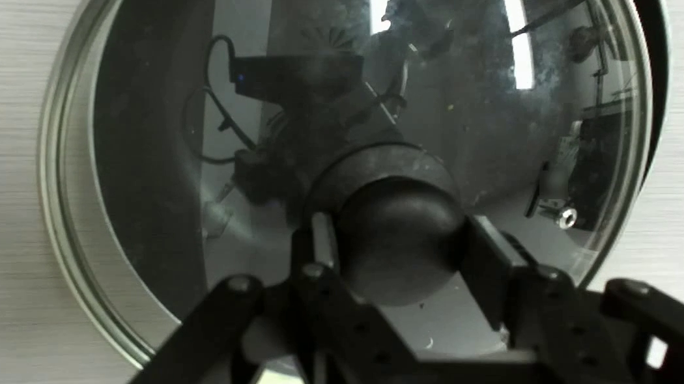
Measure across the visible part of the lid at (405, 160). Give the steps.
Physical size: about 25.2 cm
Endpoints: (40, 160), (643, 160)
Apparent size = 643 - 40 = 603 px
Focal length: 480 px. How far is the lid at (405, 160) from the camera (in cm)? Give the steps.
Distance from the camera = focal length * physical size / apparent size = 480 * 25.2 / 603 = 20.1 cm
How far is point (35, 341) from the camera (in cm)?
34.7
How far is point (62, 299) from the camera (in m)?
0.334
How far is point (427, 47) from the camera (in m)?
0.186
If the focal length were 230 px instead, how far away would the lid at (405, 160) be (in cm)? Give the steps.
Distance from the camera = focal length * physical size / apparent size = 230 * 25.2 / 603 = 9.6 cm
